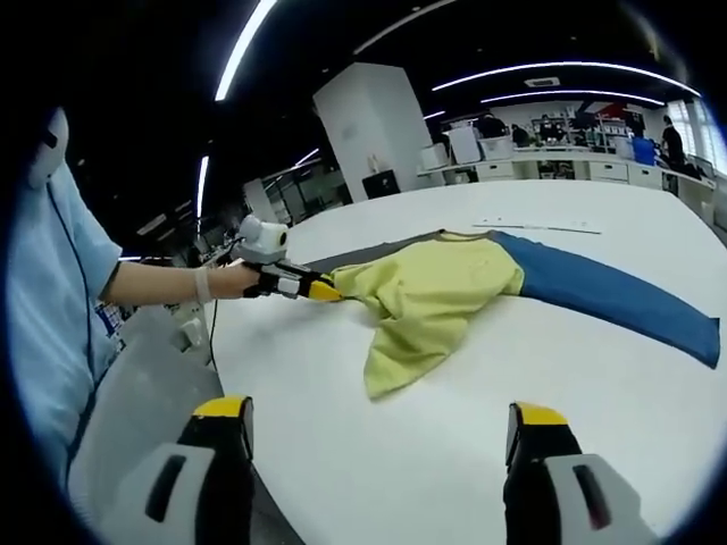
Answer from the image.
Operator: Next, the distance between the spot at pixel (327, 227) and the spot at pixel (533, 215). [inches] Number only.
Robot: 34.7
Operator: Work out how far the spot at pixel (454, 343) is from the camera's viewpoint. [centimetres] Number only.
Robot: 21.6
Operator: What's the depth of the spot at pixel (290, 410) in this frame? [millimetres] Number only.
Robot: 215
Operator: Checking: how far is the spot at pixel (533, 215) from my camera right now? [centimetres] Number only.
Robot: 43.7
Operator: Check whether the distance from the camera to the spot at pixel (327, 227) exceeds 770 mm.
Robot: Yes.
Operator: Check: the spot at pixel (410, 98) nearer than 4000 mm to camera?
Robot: Yes.
